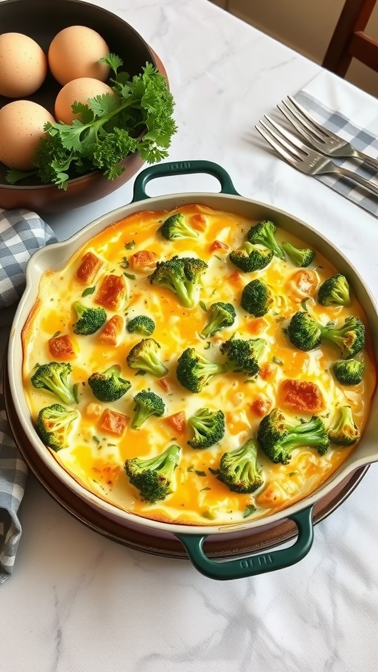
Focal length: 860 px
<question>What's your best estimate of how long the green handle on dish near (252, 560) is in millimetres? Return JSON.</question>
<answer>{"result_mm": 78}</answer>
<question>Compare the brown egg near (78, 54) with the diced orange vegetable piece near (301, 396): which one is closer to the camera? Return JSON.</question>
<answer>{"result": "diced orange vegetable piece"}</answer>
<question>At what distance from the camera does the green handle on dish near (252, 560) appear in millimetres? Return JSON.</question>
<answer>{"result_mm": 549}</answer>
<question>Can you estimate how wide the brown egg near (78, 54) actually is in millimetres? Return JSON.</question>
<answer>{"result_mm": 45}</answer>
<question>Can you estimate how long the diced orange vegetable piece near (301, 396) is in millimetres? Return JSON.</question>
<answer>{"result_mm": 34}</answer>
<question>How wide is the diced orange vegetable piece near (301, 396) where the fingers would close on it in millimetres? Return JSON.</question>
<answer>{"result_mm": 23}</answer>
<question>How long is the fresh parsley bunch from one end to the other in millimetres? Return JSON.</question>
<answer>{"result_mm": 143}</answer>
